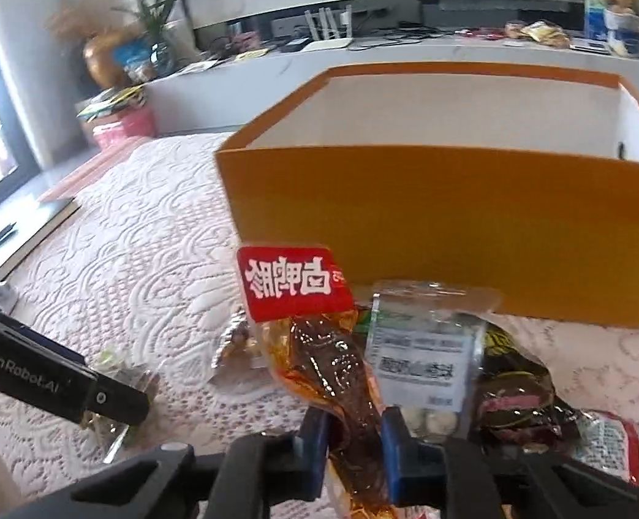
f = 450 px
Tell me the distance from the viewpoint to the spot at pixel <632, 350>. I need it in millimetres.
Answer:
236
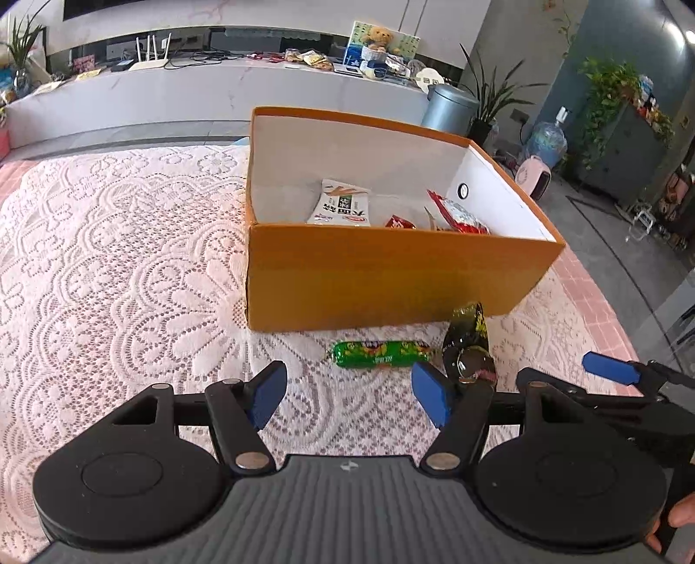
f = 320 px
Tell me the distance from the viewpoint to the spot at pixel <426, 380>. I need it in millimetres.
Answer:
118
